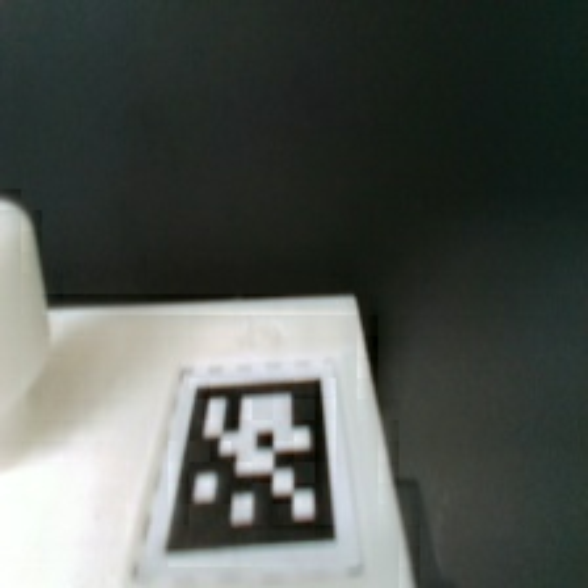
**Question:** Where along the depth axis is point (240, 211), counting from the camera?
**Answer:** I'd estimate 8.7 cm.

**Question:** I'm wondering how far point (355, 297) is from point (308, 148).
**Answer:** I get 2.1 cm.

**Question:** camera to point (481, 463) distance pls
**Answer:** 10.0 cm.

**Question:** How far does the camera sit from point (526, 161)?
**Answer:** It's roughly 8.6 cm from the lens.

**Question:** Point (489, 66) closer than 11 cm to the lens?
**Answer:** Yes.

**Question:** How far away does point (308, 148) sit from the point where this was shot?
**Answer:** 8.5 cm from the camera.

**Question:** What's the range from the camera to point (355, 297)?
**Answer:** Maybe 9.1 cm.

